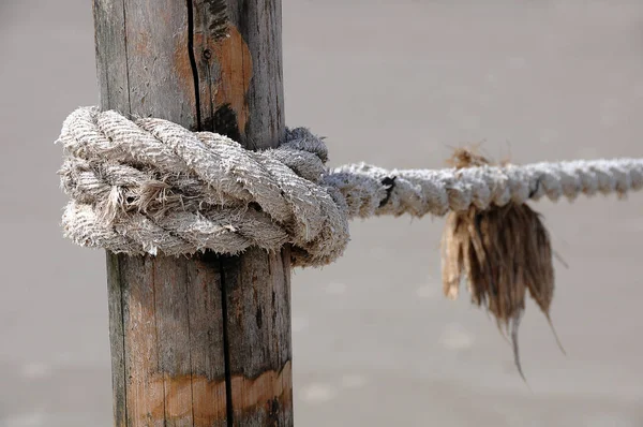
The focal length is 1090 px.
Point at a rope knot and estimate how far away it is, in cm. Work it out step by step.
Position in the image: (196, 190)
Edge pixels: (61, 171), (346, 211)
Apparent size = √((346 - 61)² + (211 - 171)²) = 288 px
Actual size ≈ 19.0 cm
Distance = focal length × actual size / apparent size = 1090 × 19.0 / 288 = 71.9 cm
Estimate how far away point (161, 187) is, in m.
0.710
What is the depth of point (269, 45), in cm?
74.7
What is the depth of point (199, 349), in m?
0.730
